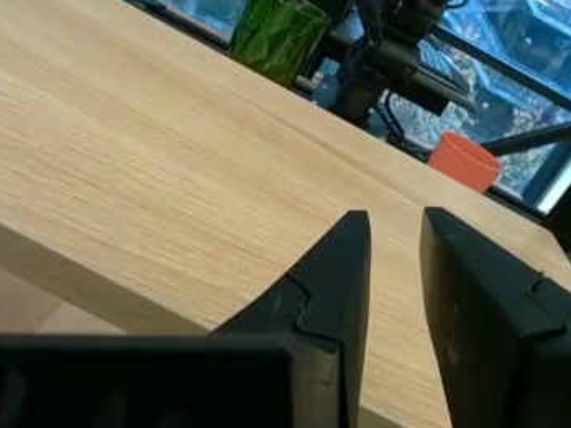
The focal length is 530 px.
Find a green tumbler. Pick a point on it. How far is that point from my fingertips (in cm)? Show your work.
Where the fingertips would meet: at (390, 233), depth ≈ 11.0 cm
Green tumbler: at (283, 25), depth ≈ 58.9 cm
Forward = object depth - fingertip depth = 58.9 - 11.0 = 47.9 cm
Right of the fingertips ≈ -7.4 cm
Down from the fingertips ≈ -14.6 cm
Total distance = √(forward² + right² + down²) = √(47.9² + (-7.4)² + (-14.6)²) = 50.6 cm
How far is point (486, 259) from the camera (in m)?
0.078
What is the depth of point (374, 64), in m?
0.743
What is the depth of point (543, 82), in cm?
343.7
